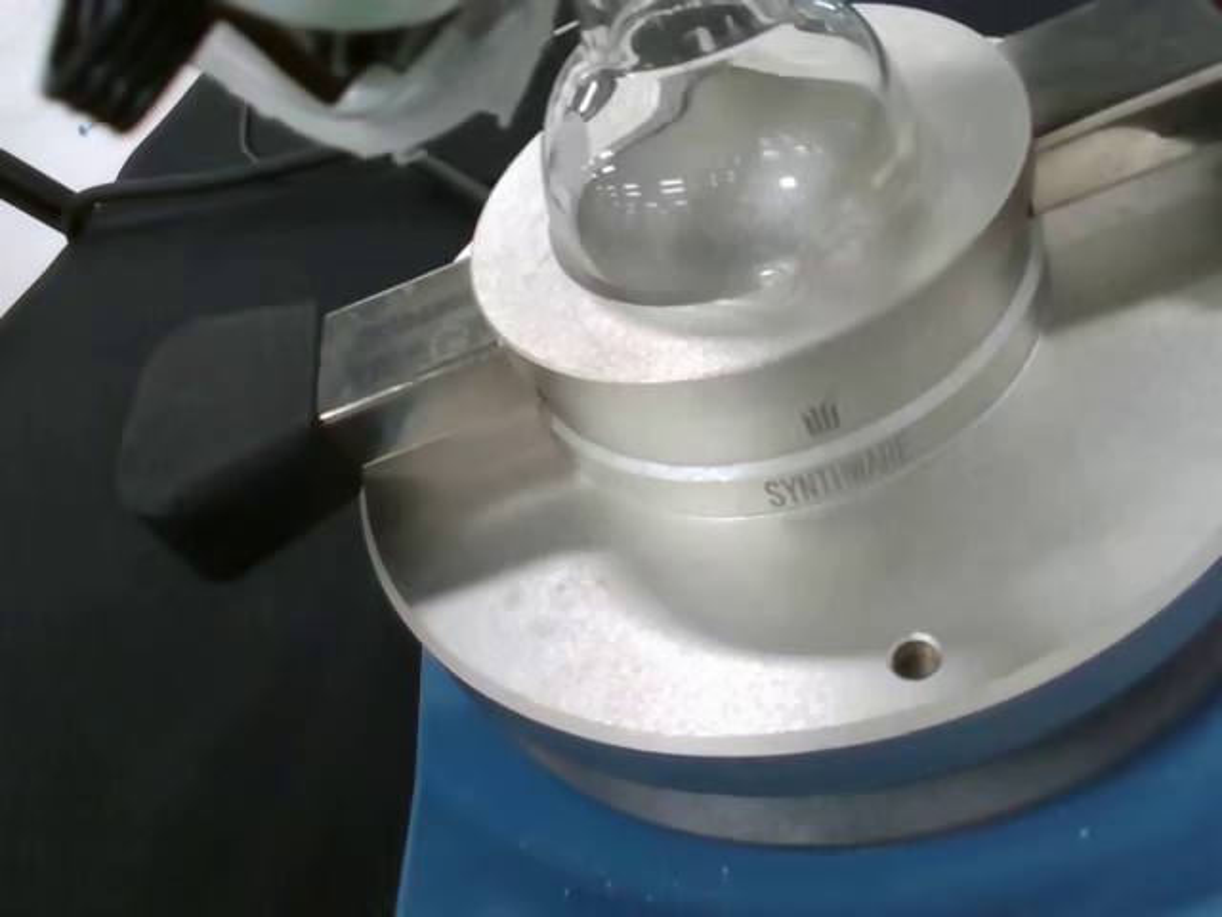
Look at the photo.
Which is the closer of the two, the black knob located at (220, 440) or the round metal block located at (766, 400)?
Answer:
the round metal block
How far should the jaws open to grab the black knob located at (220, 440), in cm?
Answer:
3.0 cm
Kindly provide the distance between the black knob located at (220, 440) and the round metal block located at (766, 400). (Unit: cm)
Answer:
8.0 cm
